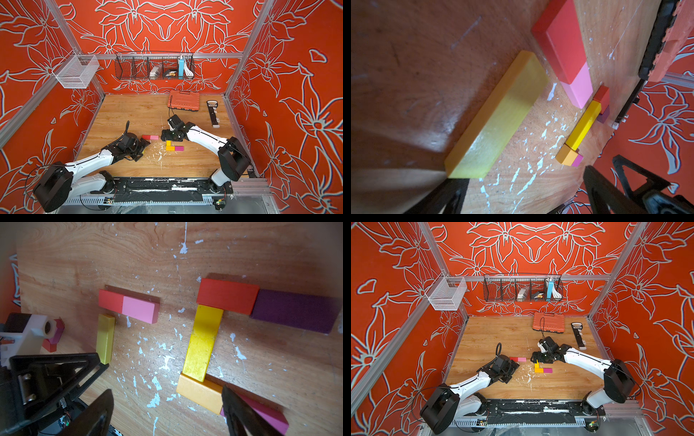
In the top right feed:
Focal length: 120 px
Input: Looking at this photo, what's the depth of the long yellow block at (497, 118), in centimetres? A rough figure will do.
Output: Somewhere near 8 centimetres.
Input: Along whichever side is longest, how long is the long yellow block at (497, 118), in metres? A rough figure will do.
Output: That's around 0.09 metres.
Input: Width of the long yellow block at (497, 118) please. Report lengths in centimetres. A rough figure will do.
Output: About 3 centimetres, judging by the image.
